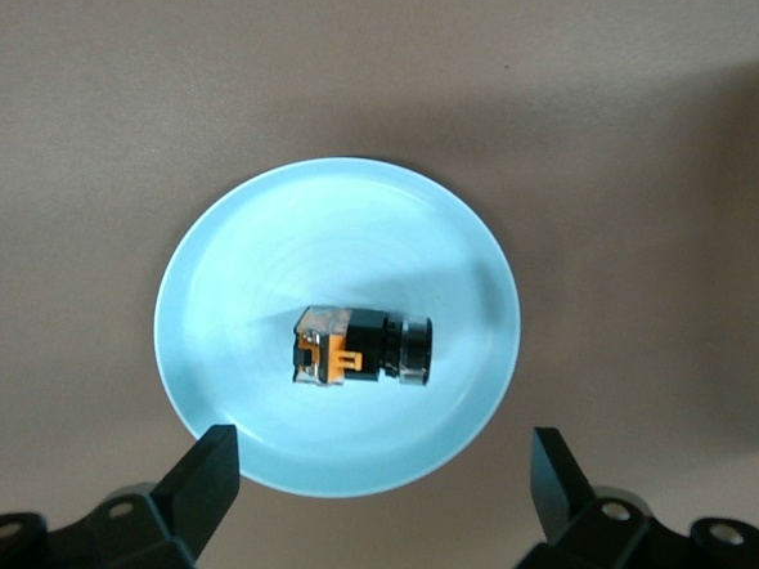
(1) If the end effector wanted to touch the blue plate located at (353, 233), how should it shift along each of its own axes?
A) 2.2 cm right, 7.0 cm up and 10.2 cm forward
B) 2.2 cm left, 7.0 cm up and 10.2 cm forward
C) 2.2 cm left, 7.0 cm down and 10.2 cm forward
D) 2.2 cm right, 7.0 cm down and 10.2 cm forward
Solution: B
